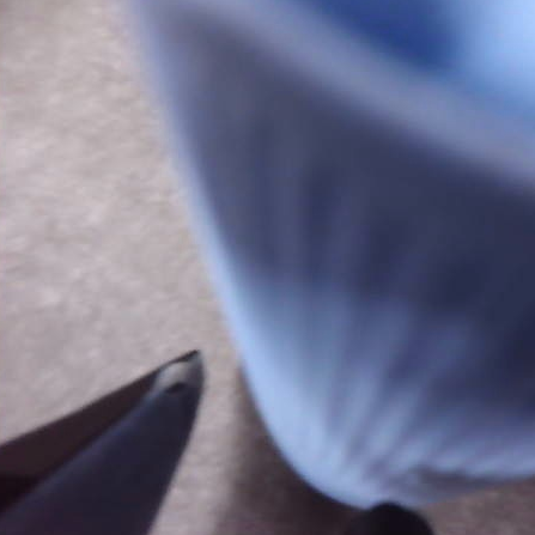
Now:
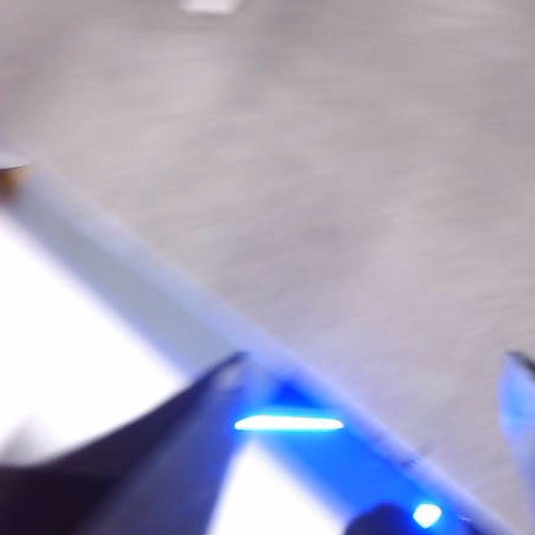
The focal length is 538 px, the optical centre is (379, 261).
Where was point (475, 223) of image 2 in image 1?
out of view
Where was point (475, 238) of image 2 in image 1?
out of view
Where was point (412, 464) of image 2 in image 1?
out of view
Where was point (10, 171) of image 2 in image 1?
out of view
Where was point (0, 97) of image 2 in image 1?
out of view
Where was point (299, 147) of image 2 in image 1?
out of view
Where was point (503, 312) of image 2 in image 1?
out of view
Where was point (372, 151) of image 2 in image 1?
out of view
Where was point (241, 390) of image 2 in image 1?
on the gripper
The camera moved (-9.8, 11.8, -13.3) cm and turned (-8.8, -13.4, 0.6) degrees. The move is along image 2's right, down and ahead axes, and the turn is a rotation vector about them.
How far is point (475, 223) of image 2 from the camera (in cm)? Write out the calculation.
Same point in image 1: out of view, so can't triangulate
Depth ≈ 28.3 cm
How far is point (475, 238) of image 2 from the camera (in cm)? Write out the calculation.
Same point in image 1: out of view, so can't triangulate
Depth ≈ 28.2 cm
